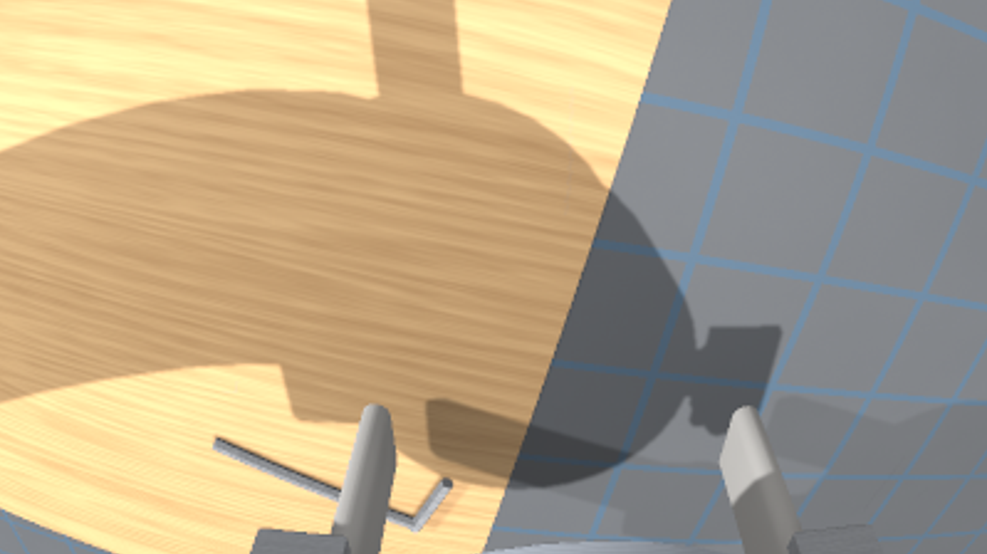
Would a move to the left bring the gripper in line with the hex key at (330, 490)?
yes
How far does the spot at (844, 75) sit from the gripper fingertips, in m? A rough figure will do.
around 0.10m
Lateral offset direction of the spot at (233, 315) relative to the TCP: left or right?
left
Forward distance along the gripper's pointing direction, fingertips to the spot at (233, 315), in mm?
around 7mm
